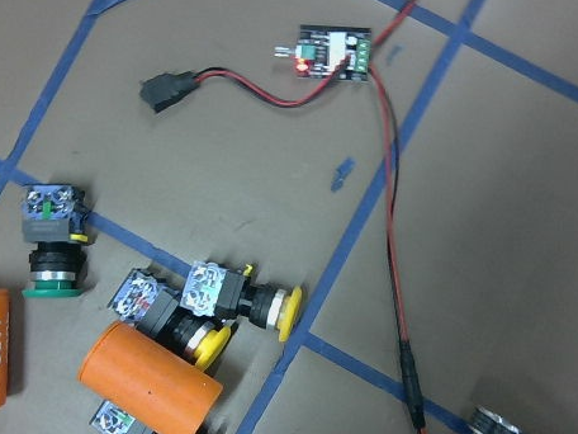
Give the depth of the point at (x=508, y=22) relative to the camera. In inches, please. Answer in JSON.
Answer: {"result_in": 16.8}
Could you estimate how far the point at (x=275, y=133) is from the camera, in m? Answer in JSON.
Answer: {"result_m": 0.424}
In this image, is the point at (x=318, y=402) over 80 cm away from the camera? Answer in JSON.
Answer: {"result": false}
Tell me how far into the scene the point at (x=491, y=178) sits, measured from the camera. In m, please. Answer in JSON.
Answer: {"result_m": 0.418}
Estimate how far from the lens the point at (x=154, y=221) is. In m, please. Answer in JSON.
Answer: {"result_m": 0.422}
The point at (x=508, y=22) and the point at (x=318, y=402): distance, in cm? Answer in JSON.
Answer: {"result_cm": 29.9}
